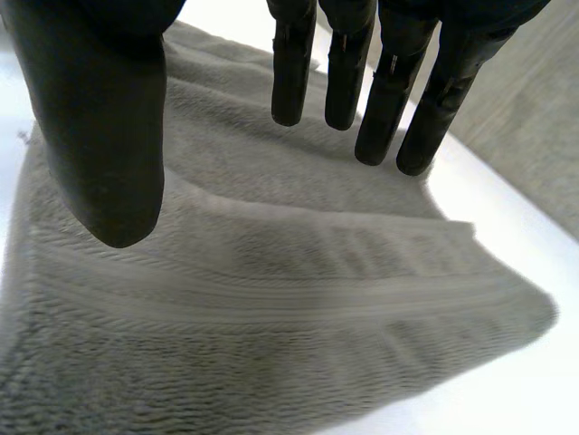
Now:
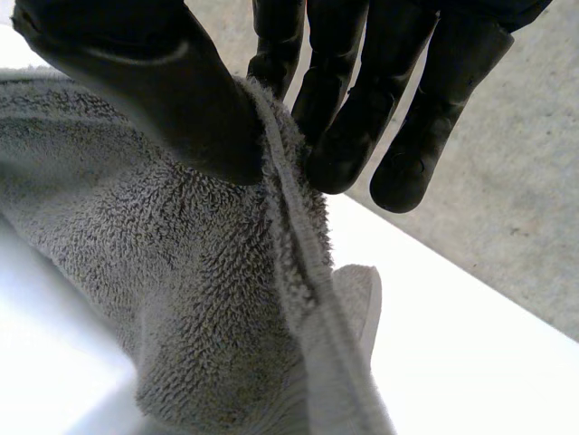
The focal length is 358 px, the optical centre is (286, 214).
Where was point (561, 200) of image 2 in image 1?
out of view
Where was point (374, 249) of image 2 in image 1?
[551, 266]
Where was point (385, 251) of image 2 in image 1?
[563, 271]
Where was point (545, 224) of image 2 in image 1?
out of view
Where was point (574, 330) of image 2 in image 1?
out of view
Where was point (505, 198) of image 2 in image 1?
out of view
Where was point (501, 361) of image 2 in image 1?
out of view
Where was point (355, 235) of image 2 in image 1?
[528, 244]
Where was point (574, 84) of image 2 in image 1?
out of view
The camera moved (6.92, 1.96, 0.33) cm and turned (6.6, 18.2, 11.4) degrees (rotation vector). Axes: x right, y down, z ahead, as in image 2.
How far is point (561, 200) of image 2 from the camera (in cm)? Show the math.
In image 1: out of view, so can't triangulate
Depth by eye ≈ 56.7 cm
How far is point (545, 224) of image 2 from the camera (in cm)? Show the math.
In image 1: out of view, so can't triangulate
Depth by eye ≈ 58.2 cm
